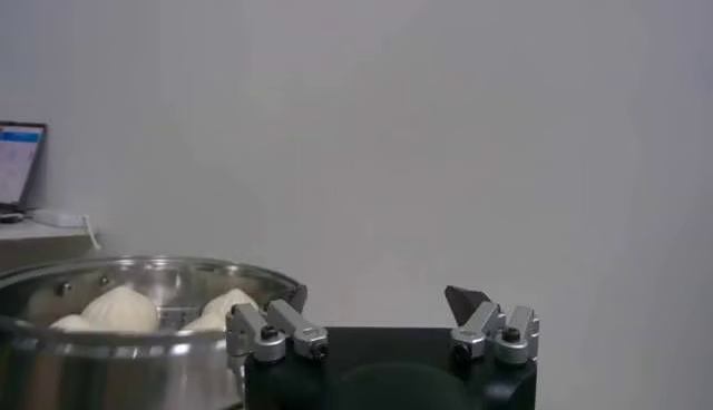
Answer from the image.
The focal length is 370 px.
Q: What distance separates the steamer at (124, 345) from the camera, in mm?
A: roughly 248 millimetres
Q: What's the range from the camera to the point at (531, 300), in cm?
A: roughly 53.7 centimetres
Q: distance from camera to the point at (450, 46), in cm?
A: roughly 59.0 centimetres
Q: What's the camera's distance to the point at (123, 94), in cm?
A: roughly 87.3 centimetres
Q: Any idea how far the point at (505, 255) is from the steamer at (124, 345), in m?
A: roughly 0.486 metres
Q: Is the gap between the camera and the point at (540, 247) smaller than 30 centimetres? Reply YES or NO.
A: NO
